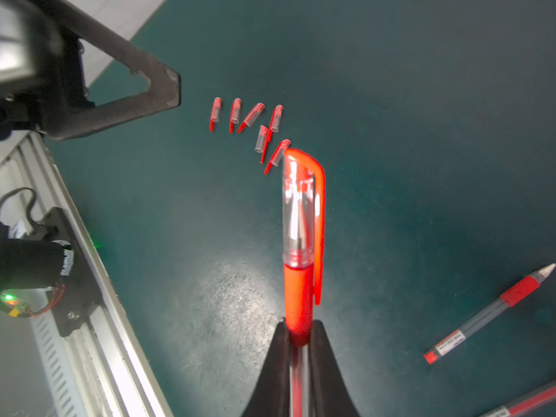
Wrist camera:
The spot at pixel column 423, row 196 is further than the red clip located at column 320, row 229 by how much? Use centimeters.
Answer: approx. 15.9 cm
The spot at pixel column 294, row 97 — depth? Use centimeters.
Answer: approx. 33.3 cm
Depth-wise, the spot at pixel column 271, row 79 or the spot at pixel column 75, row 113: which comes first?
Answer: the spot at pixel column 75, row 113
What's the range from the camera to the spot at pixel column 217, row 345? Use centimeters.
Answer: approx. 27.8 cm
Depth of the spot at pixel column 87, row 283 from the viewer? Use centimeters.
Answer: approx. 35.6 cm
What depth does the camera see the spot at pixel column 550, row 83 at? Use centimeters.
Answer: approx. 22.5 cm
